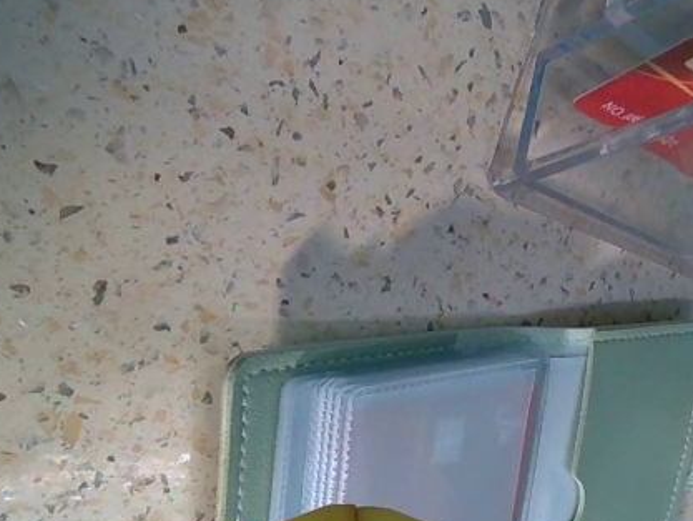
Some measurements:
Q: Does the faint reddish card at pixel (456, 456) or point (275, 9) sit farther from the camera?
A: the faint reddish card at pixel (456, 456)
Q: What's the camera depth reading for the grey-green case at pixel (647, 438)? A rough figure will do. Write numbers in words.
A: seven inches
Q: Please give distance of the grey-green case at pixel (647, 438) from the faint reddish card at pixel (456, 456). A rough figure will do. Write numbers in words.
A: three inches
Q: point (422, 473) or point (142, 57) nearer to camera
A: point (142, 57)
Q: I want the one farther from the camera, point (301, 258) or point (560, 215).
A: point (560, 215)
Q: What's the 3D distance point (422, 473) to point (560, 215)? A rough figure will do. Write numbers in words.
A: three inches
Q: Work out how far point (301, 258) is from point (142, 57). A rough figure will do. Write numbers in words.
A: two inches
Q: What is the depth value of point (235, 347)? A rough figure will do. Write numbers in words.
A: five inches
